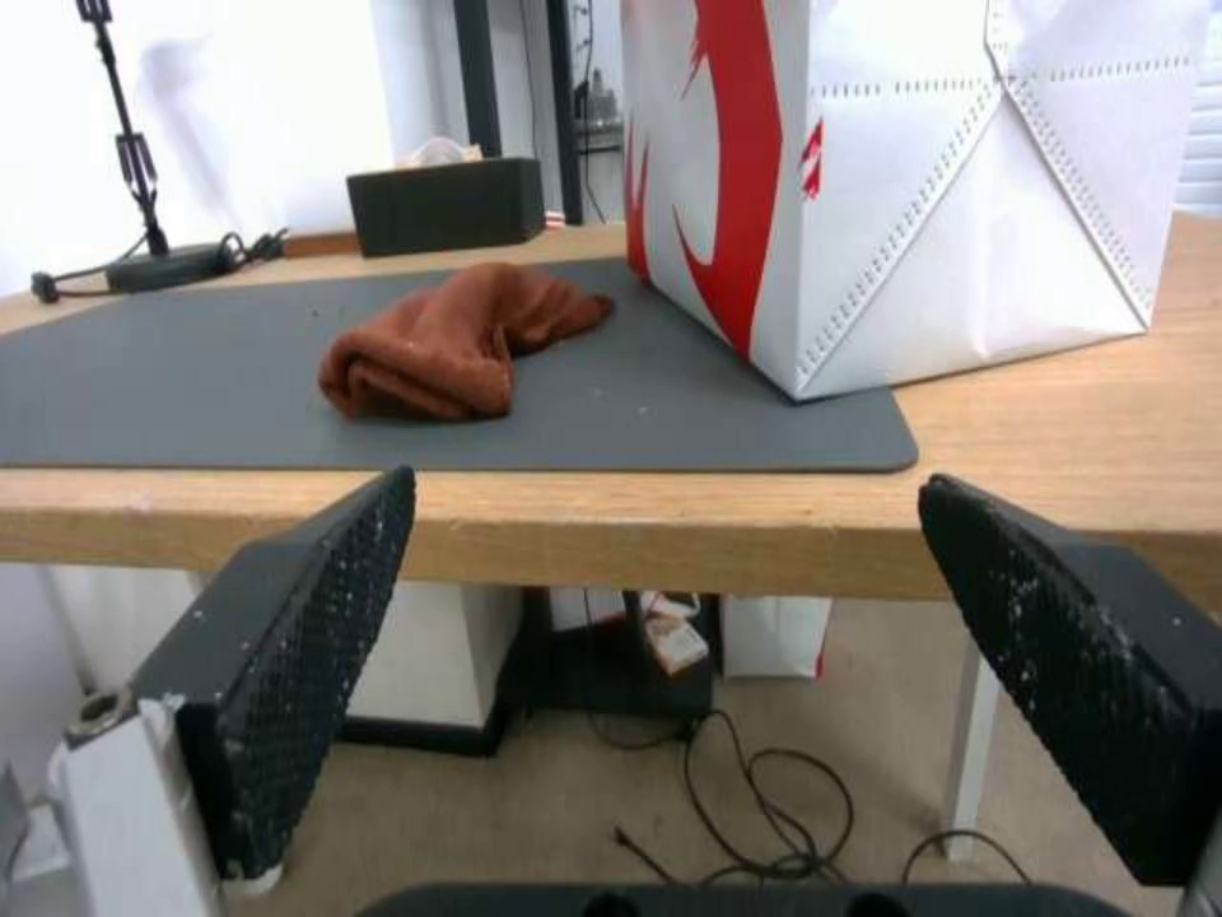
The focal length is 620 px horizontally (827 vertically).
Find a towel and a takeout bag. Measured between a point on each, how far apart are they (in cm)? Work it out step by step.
Towel: pixel (434, 354), depth ~ 29.3 cm
Takeout bag: pixel (885, 192), depth ~ 27.0 cm
Offset across the image ~ 21.0 cm
Depth offset = 29.3 - 27.0 = 2.3 cm
Total distance = sqrt(offset across the image**2 + depth offset**2) = sqrt(21.0**2 + 2.3**2) = 21.1 cm
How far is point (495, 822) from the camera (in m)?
1.099
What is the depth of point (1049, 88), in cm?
27.7
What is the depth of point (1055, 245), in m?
0.297
